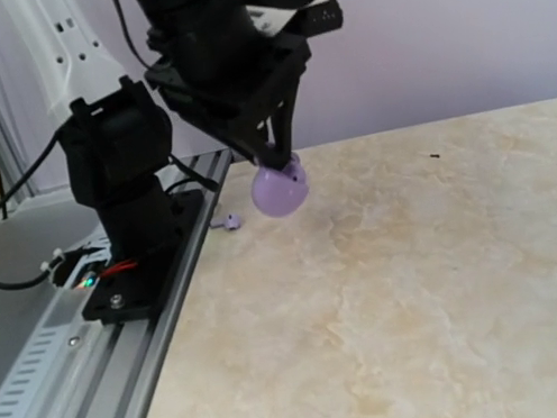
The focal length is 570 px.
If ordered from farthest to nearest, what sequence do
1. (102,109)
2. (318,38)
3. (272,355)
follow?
1. (318,38)
2. (102,109)
3. (272,355)

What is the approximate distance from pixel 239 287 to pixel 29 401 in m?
0.178

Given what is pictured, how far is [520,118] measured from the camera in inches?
22.62

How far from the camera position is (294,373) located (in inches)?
13.58

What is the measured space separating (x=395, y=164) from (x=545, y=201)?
16.1cm

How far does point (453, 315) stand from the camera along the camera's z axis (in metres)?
0.352

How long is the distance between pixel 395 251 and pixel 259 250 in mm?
117

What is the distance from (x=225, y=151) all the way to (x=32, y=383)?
388mm

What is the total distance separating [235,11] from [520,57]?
0.435 meters

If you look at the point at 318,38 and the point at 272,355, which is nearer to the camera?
the point at 272,355

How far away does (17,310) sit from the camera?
493mm

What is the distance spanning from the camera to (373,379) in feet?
1.062

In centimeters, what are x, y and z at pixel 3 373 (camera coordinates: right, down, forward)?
(-21.5, 12.9, 41.3)

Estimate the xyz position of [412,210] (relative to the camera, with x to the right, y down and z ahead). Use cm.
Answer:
(11.2, 0.1, 47.3)

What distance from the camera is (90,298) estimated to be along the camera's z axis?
464 millimetres

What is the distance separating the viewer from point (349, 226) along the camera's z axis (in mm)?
478

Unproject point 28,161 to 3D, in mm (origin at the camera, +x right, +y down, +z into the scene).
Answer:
(-337, -64, 735)

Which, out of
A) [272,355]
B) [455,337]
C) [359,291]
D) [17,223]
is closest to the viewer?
[455,337]

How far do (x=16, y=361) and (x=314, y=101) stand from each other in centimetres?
43.0

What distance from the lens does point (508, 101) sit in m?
0.650

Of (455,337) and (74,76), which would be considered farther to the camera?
(74,76)

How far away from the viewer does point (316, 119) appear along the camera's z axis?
68.0 cm

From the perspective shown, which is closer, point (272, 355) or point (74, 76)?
point (272, 355)
